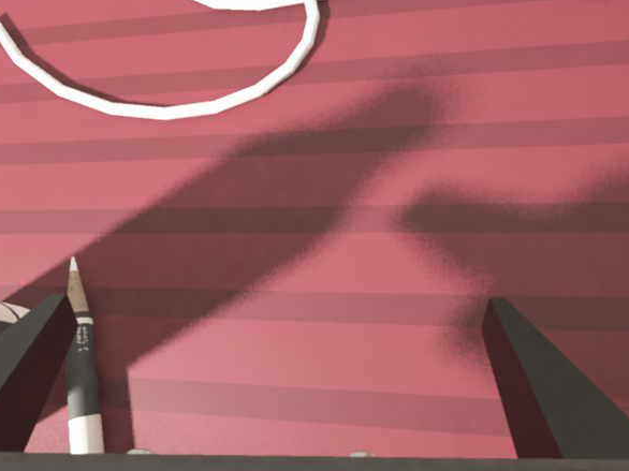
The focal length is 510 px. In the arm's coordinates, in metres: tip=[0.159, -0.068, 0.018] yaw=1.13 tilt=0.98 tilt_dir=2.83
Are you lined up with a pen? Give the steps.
Pen: at (83, 376)
Going straight down, the gripper lands at: (320, 338)
Offset right in the image ≈ -0.088 m
Offset up in the image ≈ -0.014 m
Image right, in the arm's axes = (cos(yaw), sin(yaw)) = (cos(1.13), sin(1.13)) = (0.427, 0.904)
Image up, in the arm's axes = (-sin(yaw), cos(yaw)) = (-0.904, 0.427)
Move = offset right * image right + offset up * image up = -0.088 * (0.427, 0.904) + (-0.014) * (-0.904, 0.427) = (-0.025, -0.086) m
Goal = tip + move = (0.159, -0.068) + (-0.025, -0.086) = (0.134, -0.154) m
Length of the move = sqrt((-0.025)^2 + (-0.086)^2) = 0.090 m
Lined up (within 0.02 m)? 0.090 >= 0.02, so no
